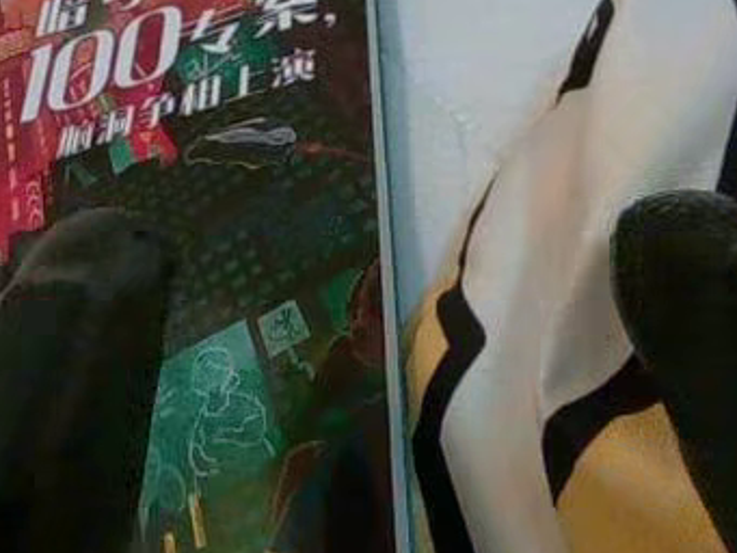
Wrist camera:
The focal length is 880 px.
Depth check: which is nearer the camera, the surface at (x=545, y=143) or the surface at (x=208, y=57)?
Of the two, the surface at (x=545, y=143) and the surface at (x=208, y=57), the one nearest the camera is the surface at (x=545, y=143).
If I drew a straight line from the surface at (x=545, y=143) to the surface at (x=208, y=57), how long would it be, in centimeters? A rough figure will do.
The distance separating the surface at (x=545, y=143) and the surface at (x=208, y=57) is roughly 9 centimetres.
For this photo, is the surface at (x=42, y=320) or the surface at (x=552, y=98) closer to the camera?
Out of the surface at (x=42, y=320) and the surface at (x=552, y=98), closest to the camera is the surface at (x=42, y=320).
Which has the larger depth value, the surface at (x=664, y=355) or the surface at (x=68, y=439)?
Out of the surface at (x=664, y=355) and the surface at (x=68, y=439), the one further from the camera is the surface at (x=664, y=355).
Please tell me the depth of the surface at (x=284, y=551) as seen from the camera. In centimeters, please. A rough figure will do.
As far as I can tell, the surface at (x=284, y=551) is 13 centimetres from the camera.
